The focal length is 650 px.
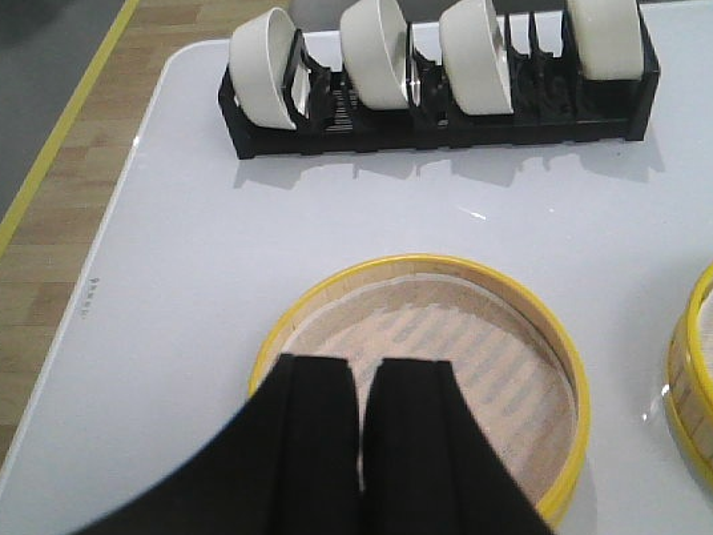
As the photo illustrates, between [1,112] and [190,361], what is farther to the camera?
[1,112]

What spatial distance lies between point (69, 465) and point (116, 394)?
6.0 centimetres

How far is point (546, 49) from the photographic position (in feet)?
2.367

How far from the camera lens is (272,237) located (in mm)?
608

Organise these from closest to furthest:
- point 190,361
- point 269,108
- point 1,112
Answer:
point 190,361
point 269,108
point 1,112

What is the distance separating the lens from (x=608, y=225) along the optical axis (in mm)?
565

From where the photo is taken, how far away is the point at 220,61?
78.9 cm

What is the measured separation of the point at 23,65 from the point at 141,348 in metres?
2.195

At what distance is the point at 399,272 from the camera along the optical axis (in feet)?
1.644

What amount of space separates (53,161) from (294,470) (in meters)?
2.202

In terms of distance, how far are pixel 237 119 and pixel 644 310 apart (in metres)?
0.410

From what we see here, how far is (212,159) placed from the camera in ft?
2.243

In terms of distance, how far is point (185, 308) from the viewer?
56.9 cm

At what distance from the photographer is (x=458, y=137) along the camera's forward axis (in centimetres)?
64.0

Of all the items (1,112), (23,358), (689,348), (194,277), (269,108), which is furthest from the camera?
(1,112)

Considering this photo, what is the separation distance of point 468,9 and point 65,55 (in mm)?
2169

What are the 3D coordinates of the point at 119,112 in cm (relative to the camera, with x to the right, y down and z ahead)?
(-77.8, -50.8, 215.2)

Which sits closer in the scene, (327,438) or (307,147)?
(327,438)

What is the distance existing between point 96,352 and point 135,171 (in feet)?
0.716

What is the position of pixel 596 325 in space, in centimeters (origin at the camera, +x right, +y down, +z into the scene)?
(18.7, 4.5, 50.7)

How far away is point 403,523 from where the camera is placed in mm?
74

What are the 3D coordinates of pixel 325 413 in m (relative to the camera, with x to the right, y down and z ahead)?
(-0.005, 0.022, 0.097)

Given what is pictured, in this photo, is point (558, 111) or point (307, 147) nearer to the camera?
point (558, 111)
